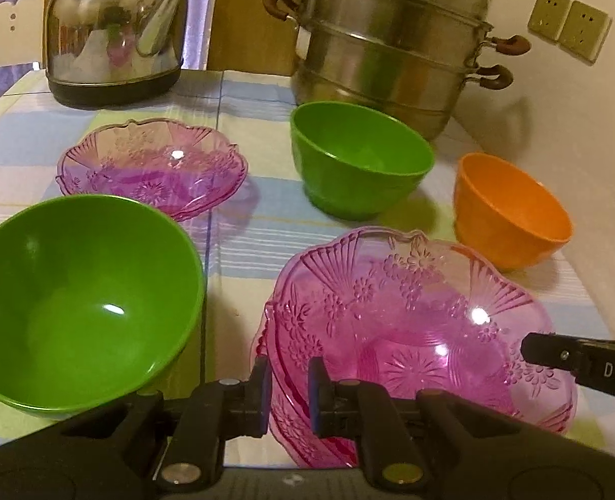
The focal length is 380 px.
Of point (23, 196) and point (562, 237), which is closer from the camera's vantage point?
point (23, 196)

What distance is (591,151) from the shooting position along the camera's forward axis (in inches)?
15.67

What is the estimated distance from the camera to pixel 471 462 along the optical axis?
5.7cm

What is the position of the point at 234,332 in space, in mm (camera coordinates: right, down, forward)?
(-51, 57, 257)

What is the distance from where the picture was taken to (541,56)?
472 mm

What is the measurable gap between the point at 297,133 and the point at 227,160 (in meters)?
0.078

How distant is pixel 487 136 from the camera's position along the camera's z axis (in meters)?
0.621

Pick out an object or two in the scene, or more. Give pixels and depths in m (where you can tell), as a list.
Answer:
- steel steamer pot (393,34): 0.393 m
- pink glass plate (408,328)
- kettle (115,29): 0.382 m
- orange bowl (512,214)

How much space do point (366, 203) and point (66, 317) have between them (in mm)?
268

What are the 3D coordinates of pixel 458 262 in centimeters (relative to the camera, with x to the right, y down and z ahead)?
(10.1, 0.7, 24.0)

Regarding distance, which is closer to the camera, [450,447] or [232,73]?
[450,447]

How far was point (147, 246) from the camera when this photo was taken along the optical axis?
8.68 inches

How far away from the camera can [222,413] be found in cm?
8.3

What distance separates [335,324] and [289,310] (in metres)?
0.038

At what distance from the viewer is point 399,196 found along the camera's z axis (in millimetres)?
345

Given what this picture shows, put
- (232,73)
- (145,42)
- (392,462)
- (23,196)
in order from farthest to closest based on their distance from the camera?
(232,73) > (145,42) > (23,196) > (392,462)

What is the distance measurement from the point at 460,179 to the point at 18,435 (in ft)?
1.373

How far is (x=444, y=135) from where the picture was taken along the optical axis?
617mm
